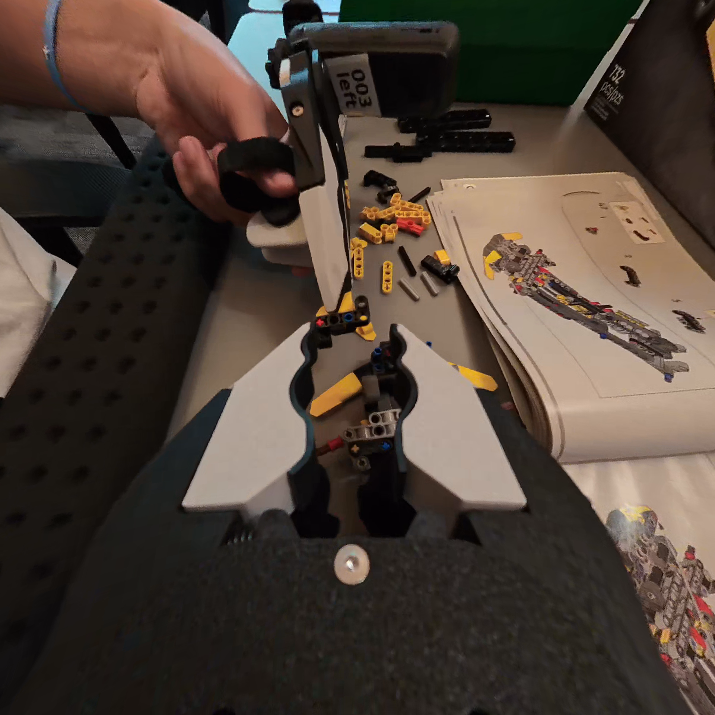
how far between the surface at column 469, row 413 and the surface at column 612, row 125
43.7 cm
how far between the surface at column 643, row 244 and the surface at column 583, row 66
22.1 cm
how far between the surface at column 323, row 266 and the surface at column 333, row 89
14.3 cm
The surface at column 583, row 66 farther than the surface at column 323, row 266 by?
16.1 cm
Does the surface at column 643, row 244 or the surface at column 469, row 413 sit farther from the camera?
the surface at column 643, row 244
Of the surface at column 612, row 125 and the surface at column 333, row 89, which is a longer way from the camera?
the surface at column 612, row 125
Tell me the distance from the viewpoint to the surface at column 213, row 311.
23.1 cm
